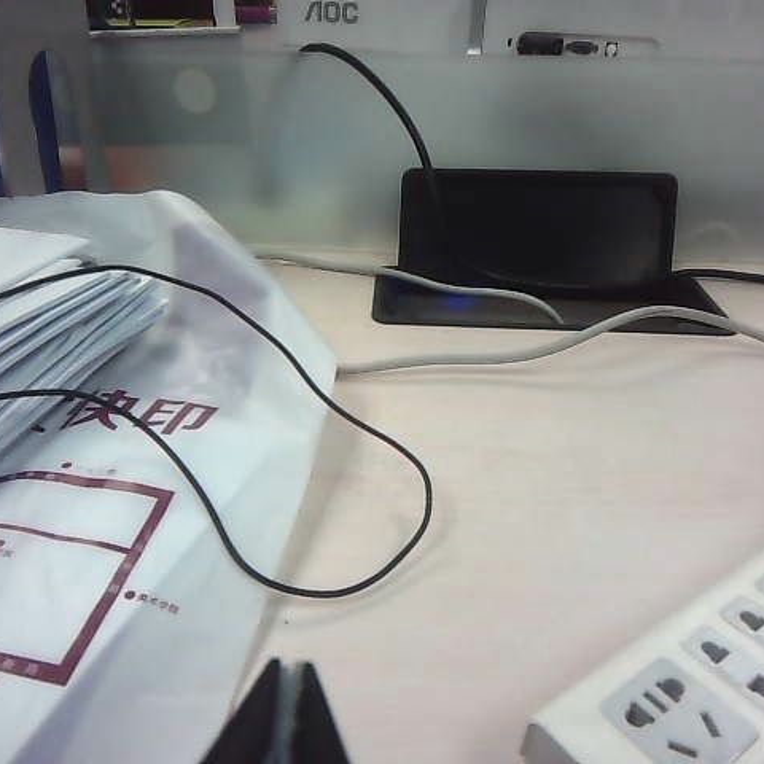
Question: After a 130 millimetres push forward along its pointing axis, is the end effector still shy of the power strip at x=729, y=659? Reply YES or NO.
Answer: NO

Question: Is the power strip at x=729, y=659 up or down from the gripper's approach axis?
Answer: down

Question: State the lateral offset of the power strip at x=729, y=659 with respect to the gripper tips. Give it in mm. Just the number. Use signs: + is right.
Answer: +129

